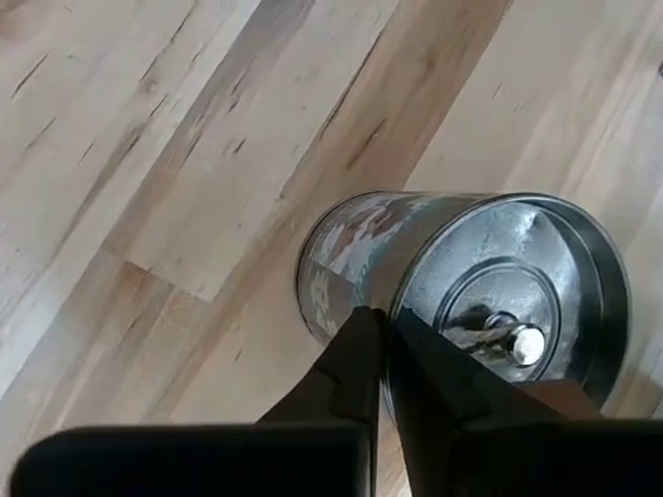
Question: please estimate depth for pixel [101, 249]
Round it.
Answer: 6 in

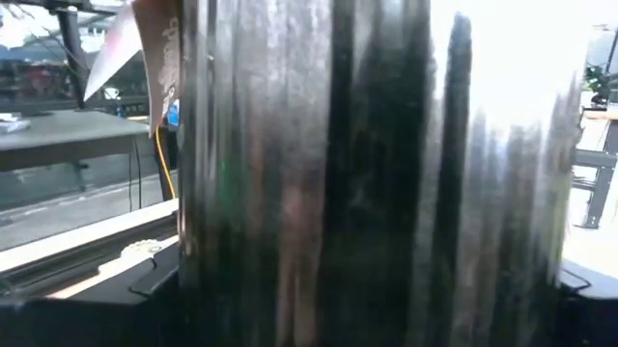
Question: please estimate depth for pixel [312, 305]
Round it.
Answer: 2 in

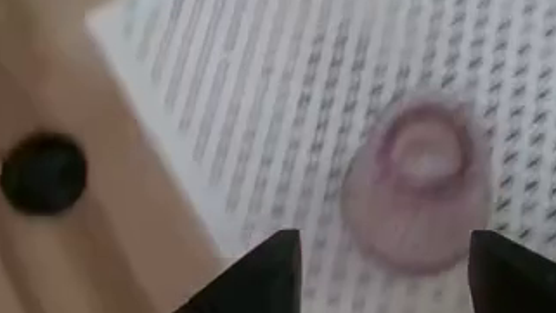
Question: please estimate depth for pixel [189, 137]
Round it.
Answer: 11 in

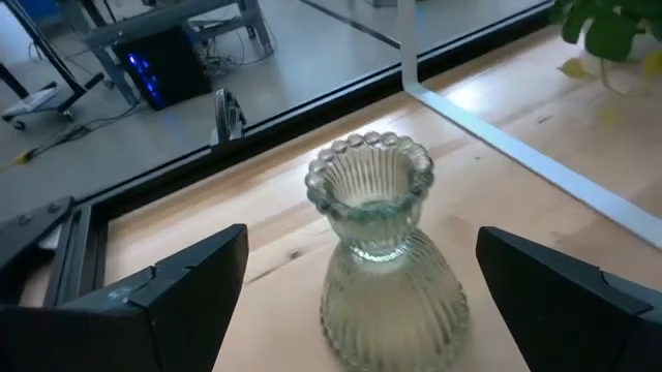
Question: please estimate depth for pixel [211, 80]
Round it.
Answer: 110 in

